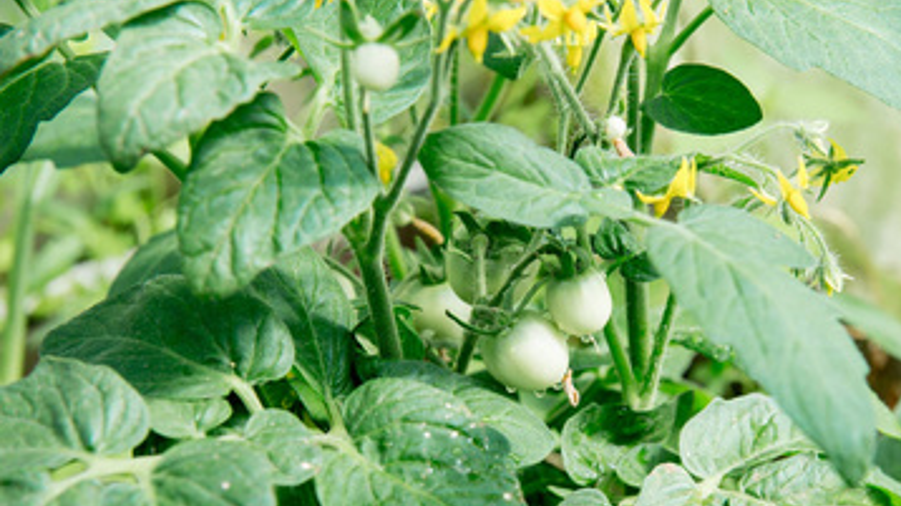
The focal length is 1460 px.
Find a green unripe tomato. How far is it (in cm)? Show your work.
Position in the image: (527, 353)
Edges: (481, 353), (570, 353)
Size in the image = 570 − 481 = 89 px
Physical size ≈ 2.5 cm
Depth = focal length × physical size / size in the image = 1460 × 2.5 / 89 = 41.0 cm
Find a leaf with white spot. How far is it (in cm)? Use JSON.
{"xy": [431, 489], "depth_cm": 36.3}
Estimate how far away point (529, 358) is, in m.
0.41
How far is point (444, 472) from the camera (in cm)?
36.7
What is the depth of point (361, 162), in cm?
35.9
